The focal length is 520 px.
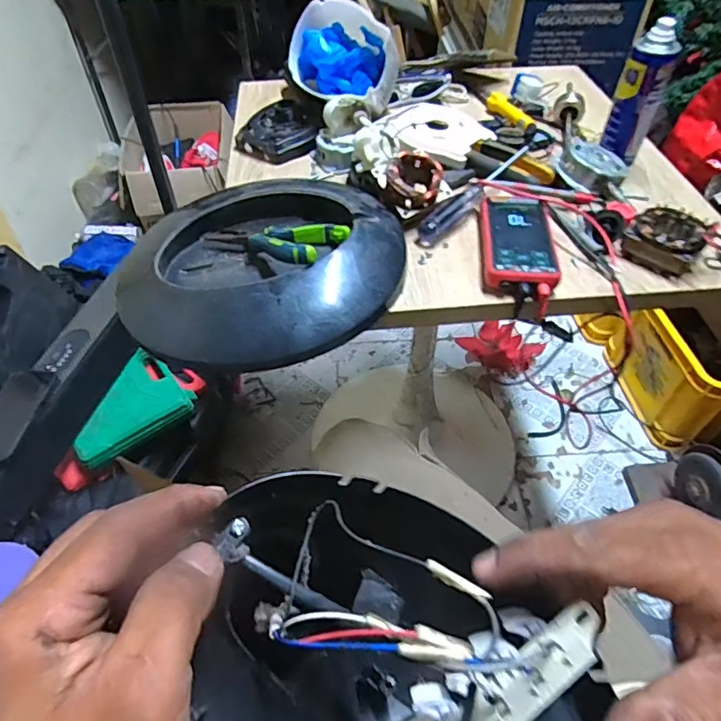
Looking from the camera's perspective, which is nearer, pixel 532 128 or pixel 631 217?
pixel 631 217

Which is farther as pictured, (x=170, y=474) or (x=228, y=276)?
(x=170, y=474)

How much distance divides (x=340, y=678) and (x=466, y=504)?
293 millimetres

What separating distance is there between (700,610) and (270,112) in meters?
0.747

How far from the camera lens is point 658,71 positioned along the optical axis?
61.2cm

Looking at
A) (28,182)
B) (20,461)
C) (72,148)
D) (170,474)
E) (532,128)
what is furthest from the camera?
(72,148)

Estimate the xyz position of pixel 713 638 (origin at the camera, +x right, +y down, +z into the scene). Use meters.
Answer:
(0.142, 0.112, 0.211)

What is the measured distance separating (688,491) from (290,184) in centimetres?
99.1

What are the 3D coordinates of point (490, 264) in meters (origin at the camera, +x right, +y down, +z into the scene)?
(0.133, -0.098, 0.533)

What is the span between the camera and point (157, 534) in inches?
8.18

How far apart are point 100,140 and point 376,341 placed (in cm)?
125.6

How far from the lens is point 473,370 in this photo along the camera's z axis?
4.535 feet

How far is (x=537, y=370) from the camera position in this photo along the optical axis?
1.419m

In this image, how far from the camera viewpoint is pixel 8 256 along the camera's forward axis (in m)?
1.090

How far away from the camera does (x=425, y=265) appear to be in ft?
1.881

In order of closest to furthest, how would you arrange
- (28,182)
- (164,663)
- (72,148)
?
(164,663) < (28,182) < (72,148)

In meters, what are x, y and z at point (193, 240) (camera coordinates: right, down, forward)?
(-0.188, -0.136, 0.590)

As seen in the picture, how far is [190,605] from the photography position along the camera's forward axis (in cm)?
18.6

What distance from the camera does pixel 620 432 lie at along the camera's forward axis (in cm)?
131.5

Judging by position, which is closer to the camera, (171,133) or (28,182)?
(28,182)

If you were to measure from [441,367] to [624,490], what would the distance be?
53.2cm

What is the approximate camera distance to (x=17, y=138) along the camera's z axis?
56.91 inches

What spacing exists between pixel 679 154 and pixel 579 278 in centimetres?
99.5
